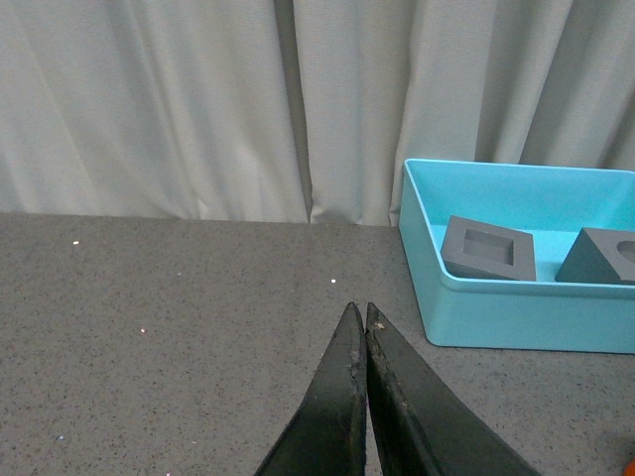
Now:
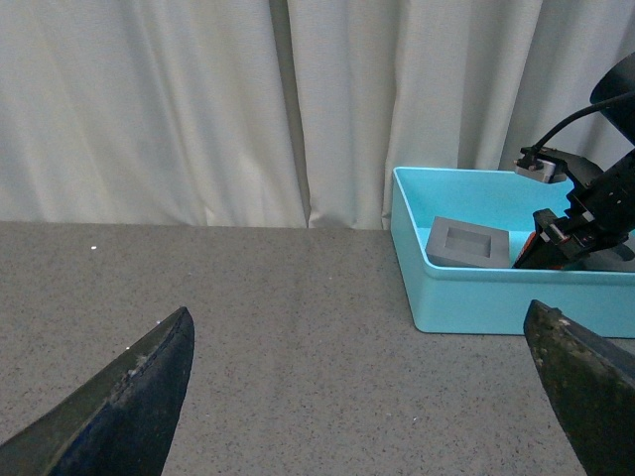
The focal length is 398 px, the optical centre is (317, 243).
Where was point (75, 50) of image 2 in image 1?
[49, 21]
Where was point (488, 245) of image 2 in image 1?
[510, 250]
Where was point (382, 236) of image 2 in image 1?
[390, 233]
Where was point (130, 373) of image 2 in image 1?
on the gripper
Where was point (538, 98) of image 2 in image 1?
[567, 85]
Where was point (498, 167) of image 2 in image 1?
[519, 160]
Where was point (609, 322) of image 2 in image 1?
out of view
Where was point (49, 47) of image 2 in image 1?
[18, 17]
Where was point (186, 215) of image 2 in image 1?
[177, 208]
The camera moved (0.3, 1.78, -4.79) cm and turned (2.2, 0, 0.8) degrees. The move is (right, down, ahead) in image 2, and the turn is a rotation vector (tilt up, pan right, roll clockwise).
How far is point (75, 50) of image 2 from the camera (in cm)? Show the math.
Same point in image 1: (49, 21)
Lens distortion: small
Without the rotation = (49, 21) rotated by (-2.2, 0, -0.8) degrees = (51, 44)
Disparity in x = 51 - 75 = -24 px
Pixels from centre = 51 - 317 = -266 px
Depth = (focal length × move right - pixels from centre × move ahead) / disparity = (398 × 0.3 - (-266) × (-4.79)) / (-24) = (119.4 - 1274.14) / (-24) = -1154.74 / (-24) = 48.1 cm
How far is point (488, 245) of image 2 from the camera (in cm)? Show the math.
Same point in image 1: (510, 250)
Lens distortion: small
Without the rotation = (510, 250) rotated by (-2.2, 0, -0.8) degrees = (510, 263)
Disparity in x = 510 - 488 = 22 px
Pixels from centre = 510 - 317 = 193 px
Depth = (focal length × move right - pixels from centre × move ahead) / disparity = (398 × 0.3 - 193 × (-4.79)) / 22 = (119.4 - (-924.47)) / 22 = 1043.87 / 22 = 47.4 cm
